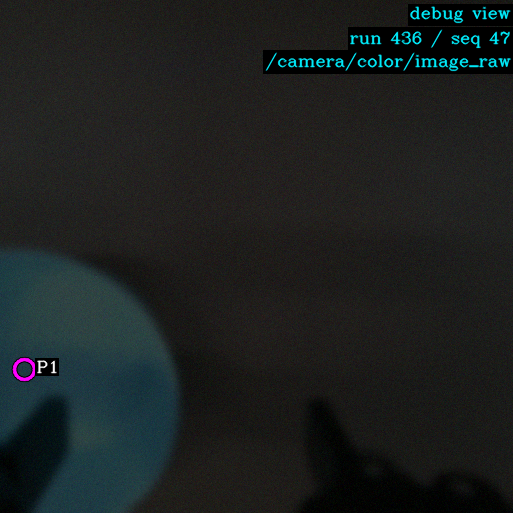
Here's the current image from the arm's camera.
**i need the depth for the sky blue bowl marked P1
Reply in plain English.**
The photo places the sky blue bowl marked P1 at a depth of 20.1 centimeters.

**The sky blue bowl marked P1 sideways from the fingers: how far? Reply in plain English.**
The arm's lateral step to align the jaws with the sky blue bowl marked P1 is 8.4 centimeters left.

